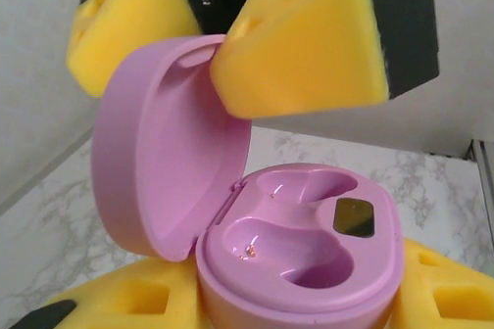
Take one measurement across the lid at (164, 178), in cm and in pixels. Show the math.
Physical span: about 3.7 cm
Edges: (152, 255), (188, 37)
Span in pixels = sqrt((188 - 152)^2 + (255 - 37)^2) = 221 px
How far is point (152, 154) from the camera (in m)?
0.068
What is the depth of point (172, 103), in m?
0.076
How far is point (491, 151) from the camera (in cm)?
70.7
